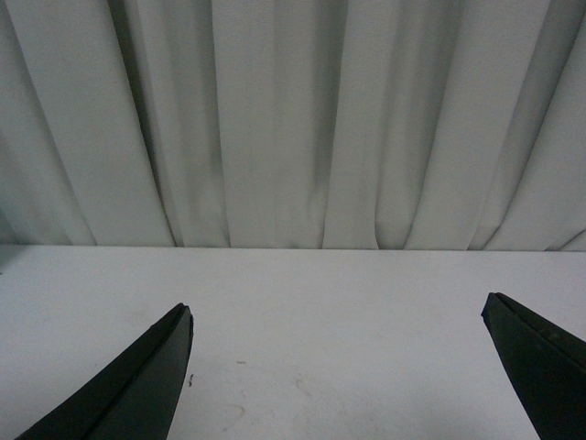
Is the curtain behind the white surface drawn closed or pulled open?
Drawn closed
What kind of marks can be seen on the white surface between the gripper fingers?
It has a few small dark scuffs and faint brownish smudges.
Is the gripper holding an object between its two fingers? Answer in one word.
No
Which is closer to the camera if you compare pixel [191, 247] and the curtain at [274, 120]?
curtain at [274, 120]
